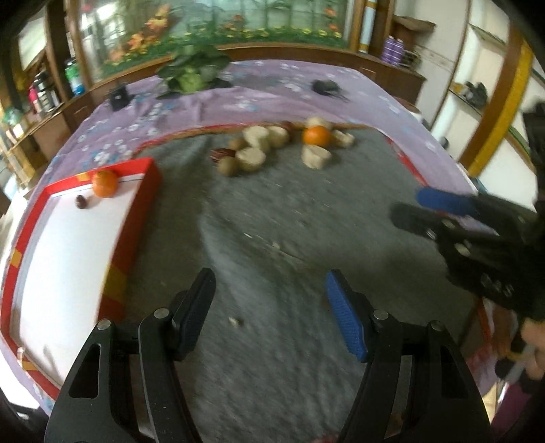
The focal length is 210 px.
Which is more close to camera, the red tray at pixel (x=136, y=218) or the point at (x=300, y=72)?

the red tray at pixel (x=136, y=218)

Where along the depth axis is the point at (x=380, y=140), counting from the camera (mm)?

~259 mm

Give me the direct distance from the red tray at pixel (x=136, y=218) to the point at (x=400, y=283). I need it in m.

~0.243 m

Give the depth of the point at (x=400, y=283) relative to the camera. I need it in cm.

~15.4 cm

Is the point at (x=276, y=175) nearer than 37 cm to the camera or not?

yes

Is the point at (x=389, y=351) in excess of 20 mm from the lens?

yes

